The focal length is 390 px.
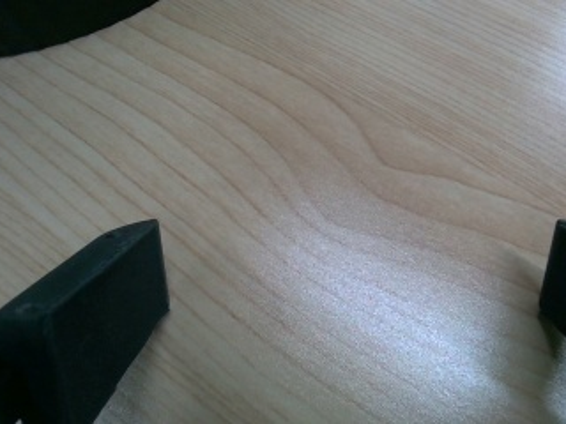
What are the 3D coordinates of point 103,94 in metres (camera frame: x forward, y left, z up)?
(0.135, 0.060, 0.040)

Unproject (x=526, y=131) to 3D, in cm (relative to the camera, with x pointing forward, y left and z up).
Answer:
(11.5, -7.7, 2.6)

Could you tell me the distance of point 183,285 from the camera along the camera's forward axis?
0.344 ft

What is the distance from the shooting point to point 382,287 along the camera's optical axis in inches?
3.92

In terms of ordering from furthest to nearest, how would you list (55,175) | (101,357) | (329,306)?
(55,175) → (329,306) → (101,357)

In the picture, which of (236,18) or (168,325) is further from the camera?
(236,18)

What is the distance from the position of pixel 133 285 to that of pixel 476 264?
84mm

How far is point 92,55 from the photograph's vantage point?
0.143 metres

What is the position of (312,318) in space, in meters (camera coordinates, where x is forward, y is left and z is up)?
(0.098, -0.008, -0.027)

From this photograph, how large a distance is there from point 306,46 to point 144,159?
0.225 ft

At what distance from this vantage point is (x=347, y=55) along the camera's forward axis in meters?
0.134

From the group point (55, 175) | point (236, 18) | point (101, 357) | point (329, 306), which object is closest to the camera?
point (101, 357)

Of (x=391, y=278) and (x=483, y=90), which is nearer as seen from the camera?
(x=391, y=278)

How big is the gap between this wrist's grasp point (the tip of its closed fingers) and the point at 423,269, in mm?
23

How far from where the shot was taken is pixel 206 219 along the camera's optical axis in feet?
0.368

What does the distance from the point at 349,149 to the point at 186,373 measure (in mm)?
77

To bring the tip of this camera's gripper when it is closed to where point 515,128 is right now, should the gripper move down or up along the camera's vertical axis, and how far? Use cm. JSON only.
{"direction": "up", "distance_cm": 3.3}

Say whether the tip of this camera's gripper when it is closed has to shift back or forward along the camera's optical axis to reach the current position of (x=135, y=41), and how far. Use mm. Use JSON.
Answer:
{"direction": "forward", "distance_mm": 34}

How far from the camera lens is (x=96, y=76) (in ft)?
0.455

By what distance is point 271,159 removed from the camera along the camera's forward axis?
0.389 feet

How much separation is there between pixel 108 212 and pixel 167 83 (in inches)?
1.94

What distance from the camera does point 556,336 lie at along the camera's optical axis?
0.091 meters

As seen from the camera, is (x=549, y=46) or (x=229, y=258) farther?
(x=549, y=46)

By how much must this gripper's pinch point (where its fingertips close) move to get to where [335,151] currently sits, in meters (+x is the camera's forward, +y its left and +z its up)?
(0.007, 0.003, 0.025)

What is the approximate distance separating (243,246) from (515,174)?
8.3cm

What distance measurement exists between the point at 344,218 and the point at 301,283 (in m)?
0.022

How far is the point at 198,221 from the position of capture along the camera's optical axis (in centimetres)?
11.2
